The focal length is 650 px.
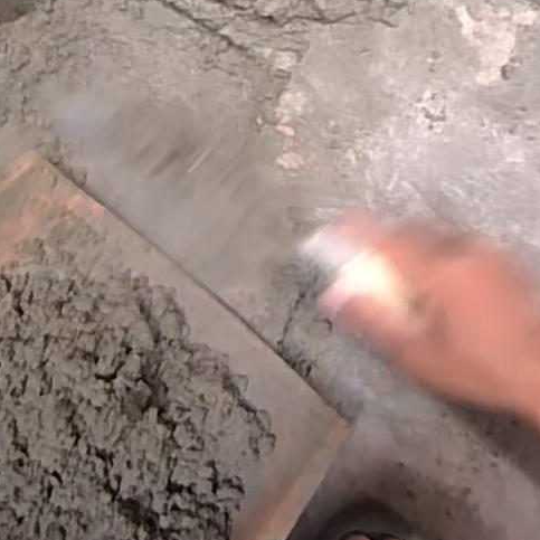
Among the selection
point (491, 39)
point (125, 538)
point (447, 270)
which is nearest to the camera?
point (447, 270)

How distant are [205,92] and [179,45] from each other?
52mm

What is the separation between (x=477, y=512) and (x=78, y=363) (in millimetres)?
362

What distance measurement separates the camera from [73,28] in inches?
24.91

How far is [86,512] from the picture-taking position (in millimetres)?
498

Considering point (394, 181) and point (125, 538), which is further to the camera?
point (394, 181)

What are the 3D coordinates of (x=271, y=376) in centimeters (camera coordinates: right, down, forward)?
(0.0, 9.0, 54.9)

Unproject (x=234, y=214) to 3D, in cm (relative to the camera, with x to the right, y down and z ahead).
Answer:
(-3.3, -4.9, 57.5)

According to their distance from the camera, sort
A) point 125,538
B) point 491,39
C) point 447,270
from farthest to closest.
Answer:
point 491,39 → point 125,538 → point 447,270

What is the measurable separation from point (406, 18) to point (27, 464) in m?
0.48

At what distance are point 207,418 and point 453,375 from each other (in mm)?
262

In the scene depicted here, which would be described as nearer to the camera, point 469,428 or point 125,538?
point 125,538

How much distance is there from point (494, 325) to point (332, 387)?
10.58 inches

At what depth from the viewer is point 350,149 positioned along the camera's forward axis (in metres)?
0.58

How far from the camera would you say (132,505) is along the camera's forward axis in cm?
50.9

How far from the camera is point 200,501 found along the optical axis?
1.766 ft

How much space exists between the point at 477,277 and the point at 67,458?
13.49 inches

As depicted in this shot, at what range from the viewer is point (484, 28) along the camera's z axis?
0.56 metres

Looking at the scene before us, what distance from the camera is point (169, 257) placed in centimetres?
57.0

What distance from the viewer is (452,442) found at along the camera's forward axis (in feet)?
1.87

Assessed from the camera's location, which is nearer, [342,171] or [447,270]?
[447,270]

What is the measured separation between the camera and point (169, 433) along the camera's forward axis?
0.53 metres

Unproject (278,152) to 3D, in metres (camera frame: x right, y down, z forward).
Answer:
(0.007, -0.103, 0.579)
